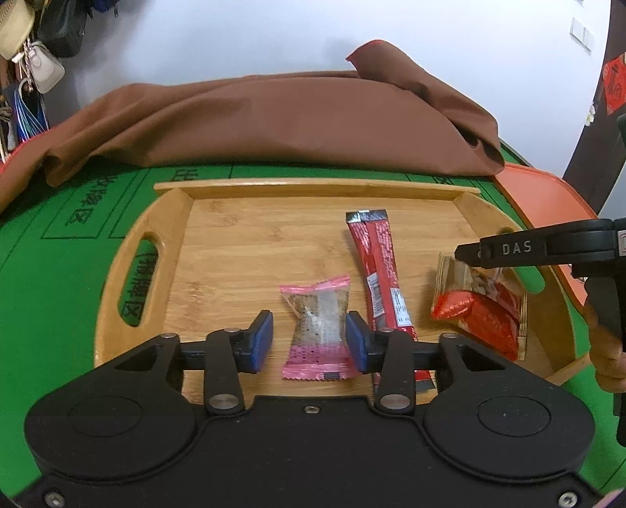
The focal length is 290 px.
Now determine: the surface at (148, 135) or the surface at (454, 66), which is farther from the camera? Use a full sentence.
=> Between the surface at (454, 66) and the surface at (148, 135), the one that lies farther from the camera is the surface at (454, 66).
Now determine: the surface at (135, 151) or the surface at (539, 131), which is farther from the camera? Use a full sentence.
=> Between the surface at (539, 131) and the surface at (135, 151), the one that lies farther from the camera is the surface at (539, 131).
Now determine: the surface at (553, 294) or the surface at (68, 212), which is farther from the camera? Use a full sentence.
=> Between the surface at (68, 212) and the surface at (553, 294), the one that lies farther from the camera is the surface at (68, 212).
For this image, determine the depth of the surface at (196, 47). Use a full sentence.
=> The camera sees the surface at (196, 47) at a depth of 0.649 m.
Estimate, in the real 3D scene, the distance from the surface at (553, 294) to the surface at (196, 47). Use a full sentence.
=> The Euclidean distance from the surface at (553, 294) to the surface at (196, 47) measures 0.945 m.
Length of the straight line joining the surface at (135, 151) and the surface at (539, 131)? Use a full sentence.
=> The vector from the surface at (135, 151) to the surface at (539, 131) has a length of 1.347 m.
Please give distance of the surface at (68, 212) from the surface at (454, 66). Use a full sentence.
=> The estimated distance from the surface at (454, 66) to the surface at (68, 212) is 1.036 m.
